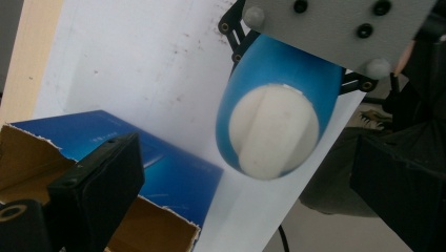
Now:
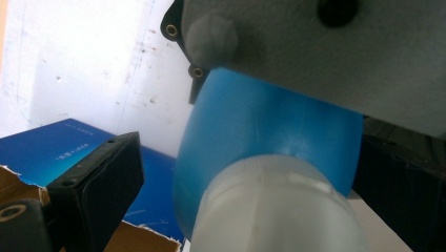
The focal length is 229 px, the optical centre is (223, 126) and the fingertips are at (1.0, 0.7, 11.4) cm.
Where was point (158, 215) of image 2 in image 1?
[179, 201]
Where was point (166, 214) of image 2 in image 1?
[187, 201]
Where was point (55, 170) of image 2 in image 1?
[89, 150]
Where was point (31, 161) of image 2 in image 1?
[70, 139]
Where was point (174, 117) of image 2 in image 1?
[197, 116]
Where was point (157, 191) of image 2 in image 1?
[178, 181]
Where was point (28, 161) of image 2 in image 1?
[68, 139]
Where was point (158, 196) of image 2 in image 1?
[179, 185]
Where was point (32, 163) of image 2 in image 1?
[70, 141]
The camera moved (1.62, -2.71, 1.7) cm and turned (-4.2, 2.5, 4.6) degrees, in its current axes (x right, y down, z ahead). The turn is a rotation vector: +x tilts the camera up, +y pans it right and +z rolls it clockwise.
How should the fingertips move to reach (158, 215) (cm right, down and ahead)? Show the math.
In image 1: (179, 201)
Lens distortion: small
Without the rotation = (179, 201) rotated by (4.2, -2.5, -4.6) degrees = (175, 187)
Disparity in y = 187 - 215 = -28 px
Pixels from centre = 187 - 126 = 61 px
Depth = (focal length * move down - pixels from centre * move ahead) / disparity = (229 * (-2.71) - 61 * 1.7) / (-28) = (-620.59 - 103.7) / (-28) = -724.29 / (-28) = 25.9 cm
Right of the camera = (x - centre x) * depth / focal length = (158 - 223) * 25.9 / 229 = -7.4 cm
Down from the camera = (y - centre y) * depth / focal length = (215 - 126) * 25.9 / 229 = 10.1 cm
From the fingertips = (right, down, depth) - fingertips = (-7.4, 10.1, 25.9) - (1.0, 0.7, 11.4) = (-8.4, 9.4, 14.5) cm
Is that point where the fingertips would close? no
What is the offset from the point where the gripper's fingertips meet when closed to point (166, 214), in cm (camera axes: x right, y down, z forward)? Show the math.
In image 1: (187, 201)
Lens distortion: small
Without the rotation = (187, 201) rotated by (4.2, -2.5, -4.6) degrees = (183, 186)
Disparity in y = 186 - 214 = -28 px
Pixels from centre = 186 - 126 = 60 px
Depth = (focal length * move down - pixels from centre * move ahead) / disparity = (229 * (-2.71) - 60 * 1.7) / (-28) = (-620.59 - 102) / (-28) = -722.59 / (-28) = 25.8 cm
Right of the camera = (x - centre x) * depth / focal length = (166 - 223) * 25.8 / 229 = -6.4 cm
Down from the camera = (y - centre y) * depth / focal length = (214 - 126) * 25.8 / 229 = 9.9 cm
From the fingertips = (right, down, depth) - fingertips = (-6.4, 9.9, 25.8) - (1.0, 0.7, 11.4) = (-7.4, 9.2, 14.4) cm
Is that point where the fingertips would close? no
